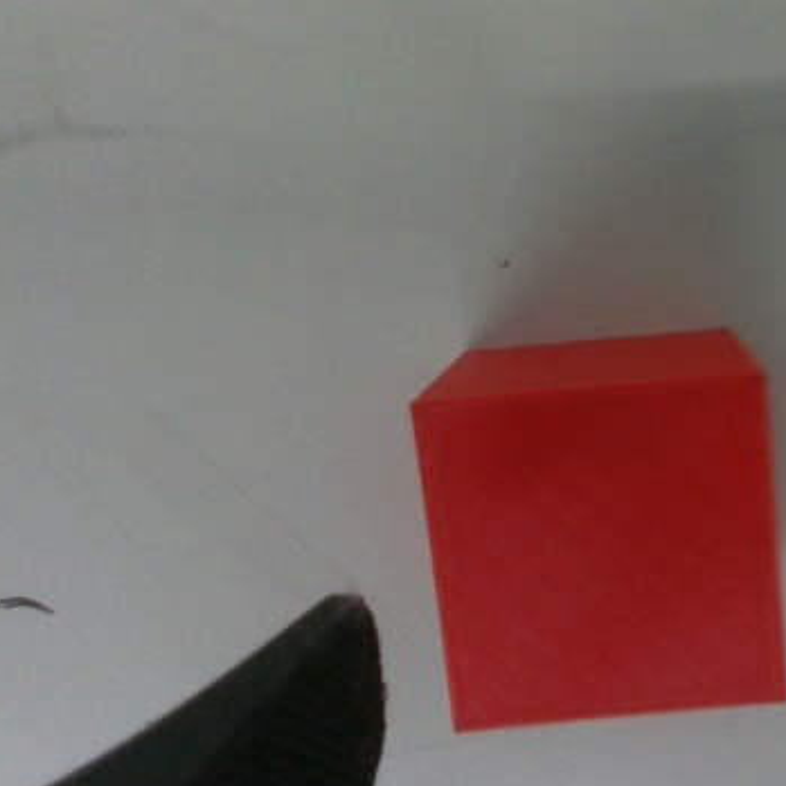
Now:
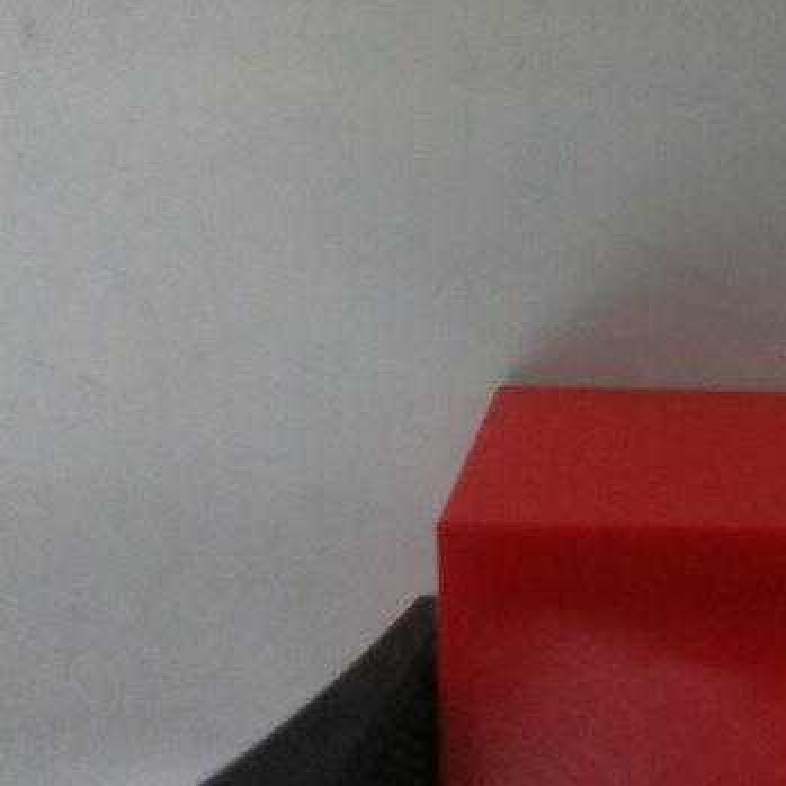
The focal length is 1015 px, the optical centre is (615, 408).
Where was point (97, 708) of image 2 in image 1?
out of view
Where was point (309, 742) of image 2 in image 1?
on the gripper
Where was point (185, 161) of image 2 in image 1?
out of view
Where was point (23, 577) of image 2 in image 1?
out of view
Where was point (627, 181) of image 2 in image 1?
out of view
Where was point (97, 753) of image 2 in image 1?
out of view
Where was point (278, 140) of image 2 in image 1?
out of view
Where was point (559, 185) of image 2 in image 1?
out of view
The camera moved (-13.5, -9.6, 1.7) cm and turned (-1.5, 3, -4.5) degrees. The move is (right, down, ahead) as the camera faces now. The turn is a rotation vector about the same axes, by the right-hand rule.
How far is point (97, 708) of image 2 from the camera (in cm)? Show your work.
Match in image 1: out of view, so can't triangulate
Estimated depth ≈ 14.4 cm
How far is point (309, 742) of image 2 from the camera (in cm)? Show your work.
Match in image 1: it moves with the camera, so can't triangulate
Estimated depth ≈ 8.4 cm
